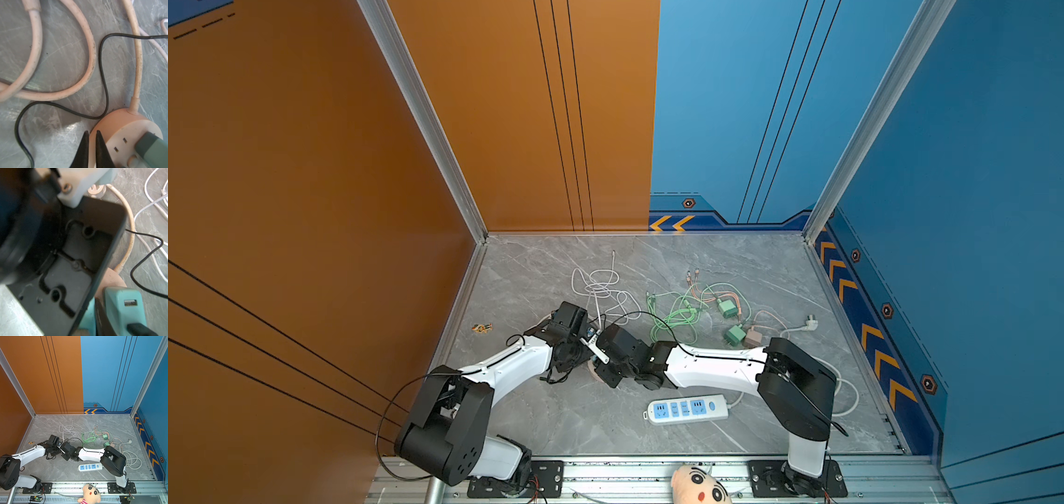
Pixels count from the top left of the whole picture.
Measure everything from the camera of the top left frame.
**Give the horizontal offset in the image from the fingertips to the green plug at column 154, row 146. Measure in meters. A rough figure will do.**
Right: 0.06 m.

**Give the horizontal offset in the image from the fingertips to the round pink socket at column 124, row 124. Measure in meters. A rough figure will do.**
Right: 0.03 m.

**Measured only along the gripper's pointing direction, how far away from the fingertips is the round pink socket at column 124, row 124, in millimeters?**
6 mm.

